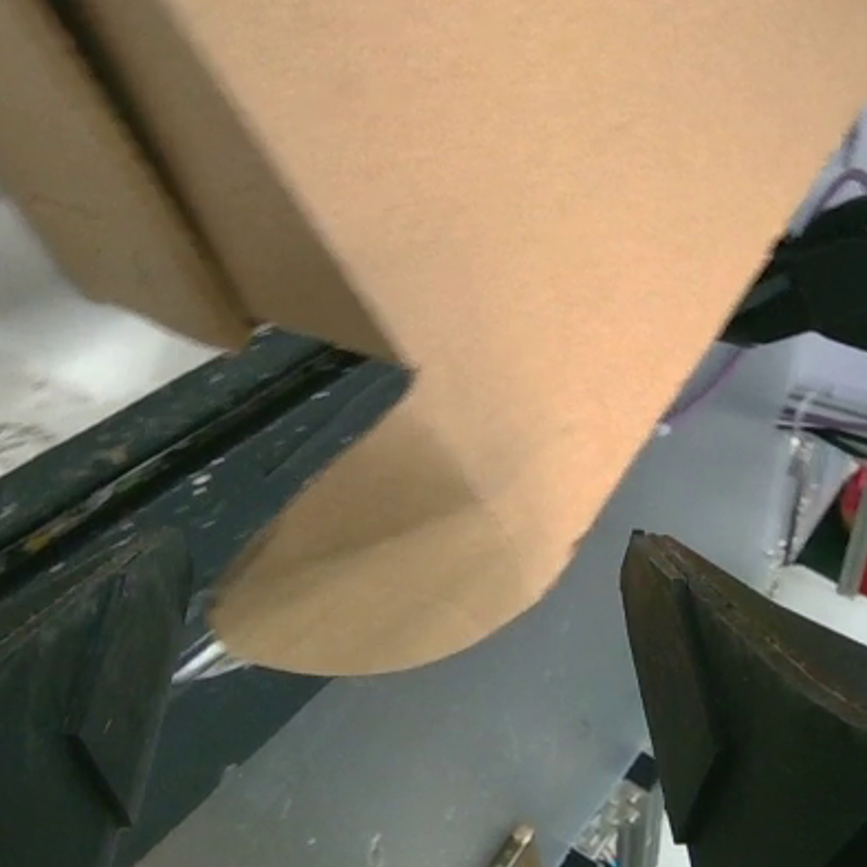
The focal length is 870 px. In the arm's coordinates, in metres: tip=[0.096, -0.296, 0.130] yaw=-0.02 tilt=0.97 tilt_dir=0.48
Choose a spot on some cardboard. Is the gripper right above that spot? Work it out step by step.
Cardboard: pixel (496, 146)
Where the gripper would land: (373, 537)
Gap right in the picture ≈ 0.037 m
Gap up in the picture ≈ 0.063 m
Picture right, in the arm's axes = (cos(yaw), sin(yaw)) = (cos(-0.02), sin(-0.02)) = (1.000, -0.020)
Picture up, in the arm's axes = (-sin(yaw), cos(yaw)) = (0.020, 1.000)
Move = gap right · picture right + gap up · picture up = 0.037 · (1.000, -0.020) + 0.063 · (0.020, 1.000) = (0.038, 0.062) m
New position = tip + move = (0.096, -0.296) + (0.038, 0.062) = (0.134, -0.234) m
Length of the move = √(0.038² + 0.062²) = 0.073 m
Lined up (within 0.02 m)? 0.073 ≥ 0.02, so no
